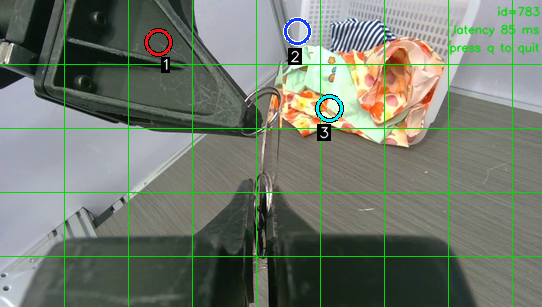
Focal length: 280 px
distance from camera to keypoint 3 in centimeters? about 58 centimetres
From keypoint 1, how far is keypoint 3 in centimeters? about 49 centimetres
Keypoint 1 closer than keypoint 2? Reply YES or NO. YES
